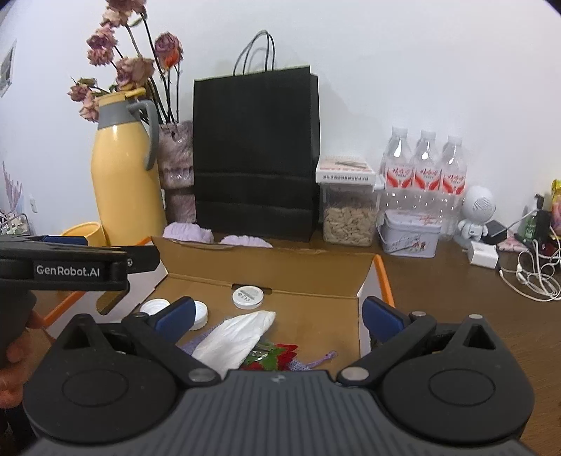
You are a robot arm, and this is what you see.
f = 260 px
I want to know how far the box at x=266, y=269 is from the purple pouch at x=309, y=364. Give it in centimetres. Around 14.3 centimeters
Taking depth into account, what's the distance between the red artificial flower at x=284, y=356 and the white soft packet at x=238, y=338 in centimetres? Around 5.1 centimeters
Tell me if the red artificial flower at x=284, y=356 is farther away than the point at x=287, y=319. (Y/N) N
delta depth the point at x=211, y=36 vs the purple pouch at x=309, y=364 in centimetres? Around 24.8 centimeters
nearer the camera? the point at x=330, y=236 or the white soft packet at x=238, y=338 The white soft packet at x=238, y=338
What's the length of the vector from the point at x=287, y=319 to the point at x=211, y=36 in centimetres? Around 62.8 centimeters
